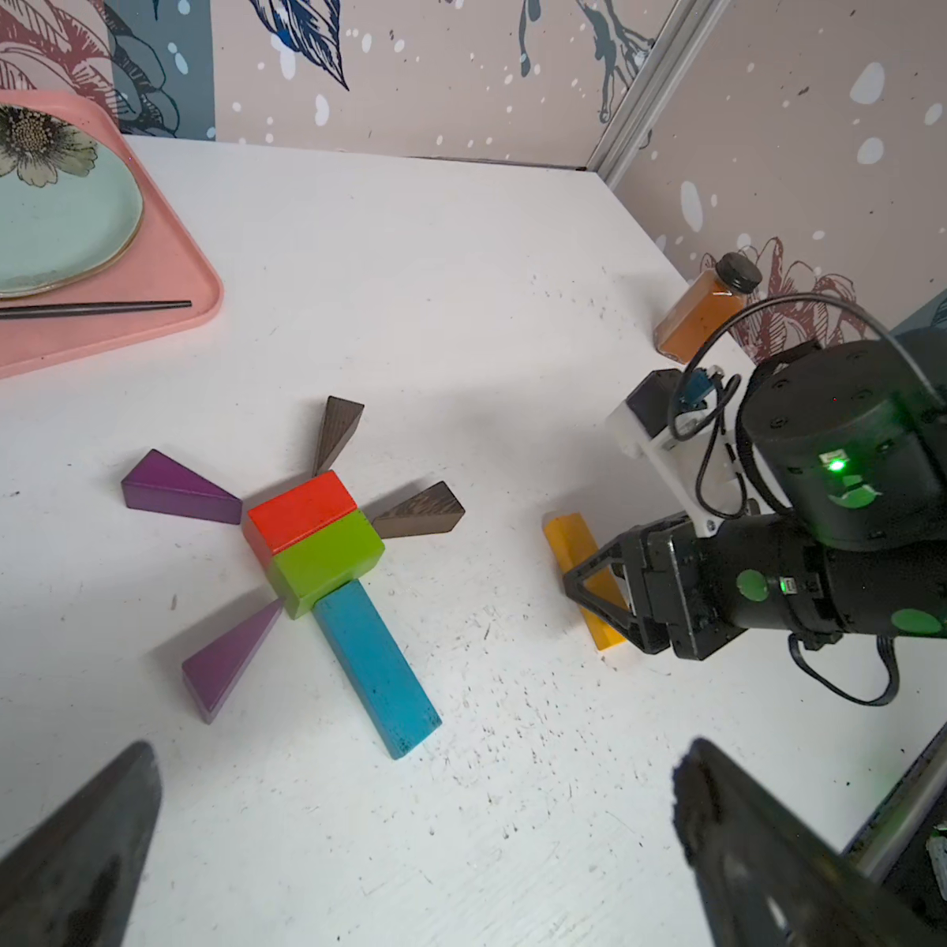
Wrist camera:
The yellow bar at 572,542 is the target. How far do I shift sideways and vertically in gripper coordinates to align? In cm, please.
Right 11.4 centimeters; down 13.7 centimeters.
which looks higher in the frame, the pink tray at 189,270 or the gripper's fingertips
The pink tray at 189,270.
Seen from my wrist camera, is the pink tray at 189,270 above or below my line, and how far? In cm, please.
Up 2.6 centimeters.
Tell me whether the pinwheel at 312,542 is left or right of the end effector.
Left.
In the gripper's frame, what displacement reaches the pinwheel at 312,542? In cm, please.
Left 6.0 centimeters; down 8.9 centimeters; forward 19.2 centimeters.
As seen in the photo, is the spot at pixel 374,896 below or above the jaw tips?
Below.
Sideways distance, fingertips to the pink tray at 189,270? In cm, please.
Left 17.7 centimeters.
